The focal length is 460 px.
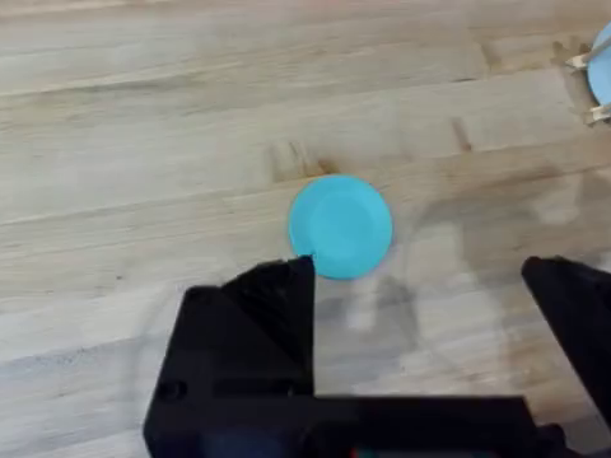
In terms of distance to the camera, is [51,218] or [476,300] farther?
[476,300]

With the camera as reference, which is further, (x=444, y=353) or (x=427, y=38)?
(x=427, y=38)

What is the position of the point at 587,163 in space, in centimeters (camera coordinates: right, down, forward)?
(34.3, -8.0, 55.8)

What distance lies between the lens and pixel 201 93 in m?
0.524

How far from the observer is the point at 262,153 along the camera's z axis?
52.1cm

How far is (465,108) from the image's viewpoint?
1.814 ft

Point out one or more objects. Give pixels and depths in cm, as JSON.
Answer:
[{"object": "turquoise plate", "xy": [341, 225], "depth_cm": 51.2}, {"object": "table", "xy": [102, 152], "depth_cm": 50.4}]

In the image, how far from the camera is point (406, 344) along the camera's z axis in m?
0.504

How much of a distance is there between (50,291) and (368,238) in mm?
336

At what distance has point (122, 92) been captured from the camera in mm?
516

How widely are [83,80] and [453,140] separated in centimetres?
42.3

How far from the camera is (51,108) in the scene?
50.6cm

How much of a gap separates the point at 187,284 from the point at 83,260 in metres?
0.109

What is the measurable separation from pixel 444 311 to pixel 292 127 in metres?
0.269

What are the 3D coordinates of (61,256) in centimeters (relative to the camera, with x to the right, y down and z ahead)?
(-25.1, 2.8, 48.3)

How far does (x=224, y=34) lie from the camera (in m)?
0.538

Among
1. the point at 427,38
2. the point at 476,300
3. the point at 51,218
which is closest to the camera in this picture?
the point at 51,218

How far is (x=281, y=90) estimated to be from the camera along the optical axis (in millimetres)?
534
